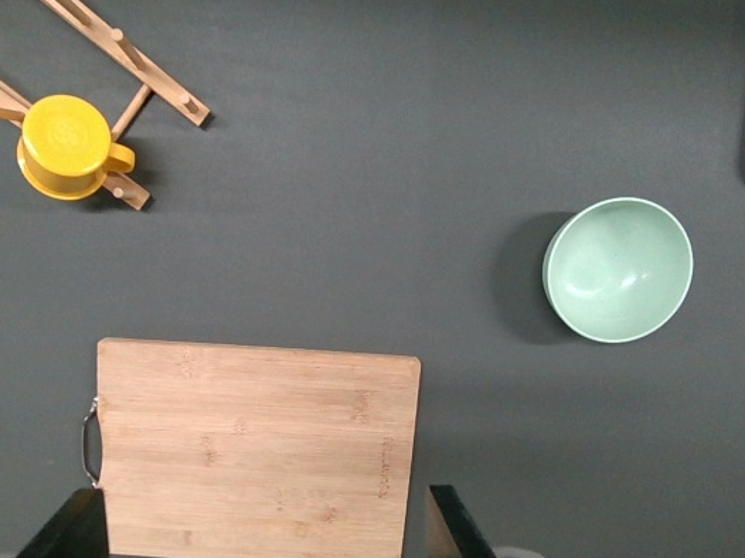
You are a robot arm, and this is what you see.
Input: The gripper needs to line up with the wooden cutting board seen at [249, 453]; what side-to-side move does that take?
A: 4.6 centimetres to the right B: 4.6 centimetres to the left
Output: B: 4.6 centimetres to the left
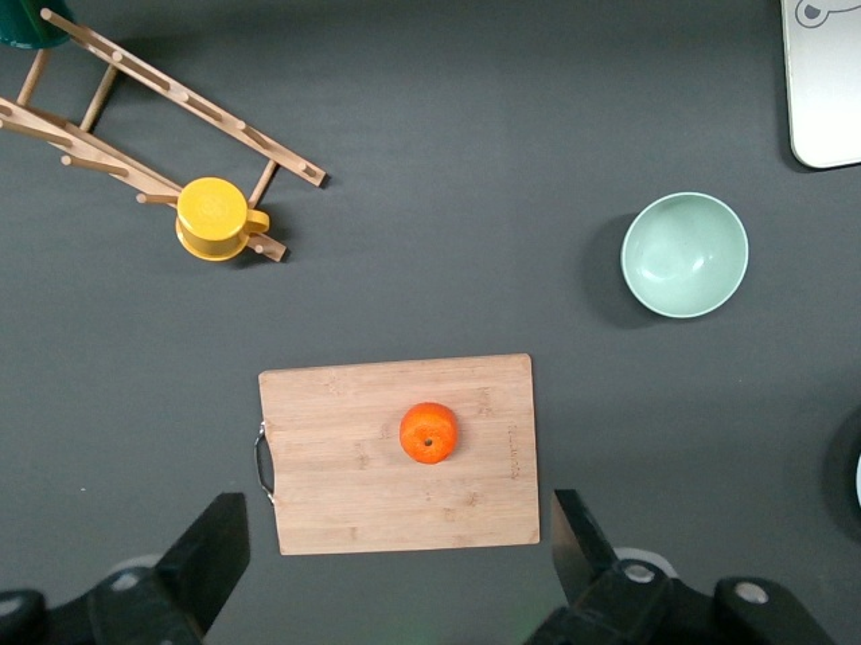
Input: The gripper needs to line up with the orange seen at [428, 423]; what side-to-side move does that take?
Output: 0.3 centimetres to the right
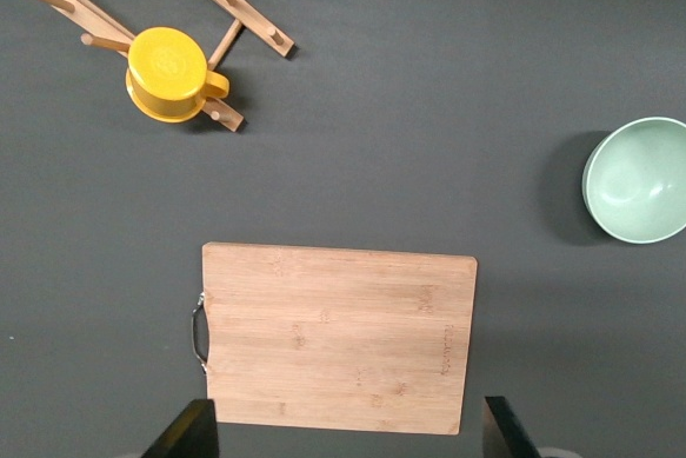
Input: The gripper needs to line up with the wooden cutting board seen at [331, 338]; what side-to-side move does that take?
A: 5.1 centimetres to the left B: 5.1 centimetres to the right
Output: A: 5.1 centimetres to the left
